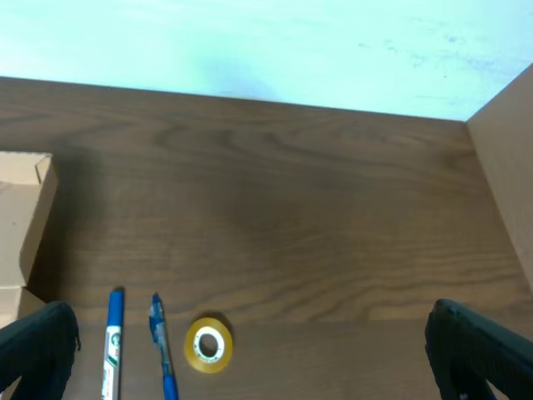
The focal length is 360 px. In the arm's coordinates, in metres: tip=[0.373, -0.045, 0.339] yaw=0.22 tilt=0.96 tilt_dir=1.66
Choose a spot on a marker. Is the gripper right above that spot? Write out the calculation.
Marker: pixel (112, 345)
Going straight down, the gripper lands at: (191, 385)
Offset right in the picture ≈ -0.087 m
Offset up in the picture ≈ 0.037 m
Picture right, in the arm's axes = (cos(yaw), sin(yaw)) = (cos(0.22), sin(0.22)) = (0.976, 0.218)
Picture up, in the arm's axes = (-sin(yaw), cos(yaw)) = (-0.218, 0.976)
Move = offset right × picture right + offset up × picture up = -0.087 × (0.976, 0.218) + 0.037 × (-0.218, 0.976) = (-0.093, 0.017) m
Target = tip + move = (0.373, -0.045) + (-0.093, 0.017) = (0.280, -0.028) m
Length of the move = √((-0.093)² + 0.017²) = 0.095 m
Lined up (within 0.02 m)? 0.095 ≥ 0.02, so no
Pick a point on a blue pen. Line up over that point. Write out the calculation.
Blue pen: pixel (157, 321)
Going straight down, the gripper lands at: (191, 385)
Offset right in the picture ≈ -0.044 m
Offset up in the picture ≈ 0.064 m
Picture right, in the arm's axes = (cos(yaw), sin(yaw)) = (cos(0.22), sin(0.22)) = (0.976, 0.218)
Picture up, in the arm's axes = (-sin(yaw), cos(yaw)) = (-0.218, 0.976)
Move = offset right × picture right + offset up × picture up = -0.044 × (0.976, 0.218) + 0.064 × (-0.218, 0.976) = (-0.057, 0.053) m
Target = tip + move = (0.373, -0.045) + (-0.057, 0.053) = (0.316, 0.008) m
Length of the move = √((-0.057)² + 0.053²) = 0.078 m
Lined up before the move (within 0.02 m)? 0.078 ≥ 0.02, so no
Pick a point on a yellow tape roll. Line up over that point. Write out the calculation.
Yellow tape roll: pixel (209, 362)
Going straight down, the gripper lands at: (191, 385)
Offset right in the picture ≈ 0.017 m
Offset up in the picture ≈ 0.022 m
Picture right, in the arm's axes = (cos(yaw), sin(yaw)) = (cos(0.22), sin(0.22)) = (0.976, 0.218)
Picture up, in the arm's axes = (-sin(yaw), cos(yaw)) = (-0.218, 0.976)
Move = offset right × picture right + offset up × picture up = 0.017 × (0.976, 0.218) + 0.022 × (-0.218, 0.976) = (0.012, 0.025) m
Target = tip + move = (0.373, -0.045) + (0.012, 0.025) = (0.385, -0.020) m
Length of the move = √(0.012² + 0.025²) = 0.028 m
Lined up before the move (within 0.02 m)? 0.028 ≥ 0.02, so no
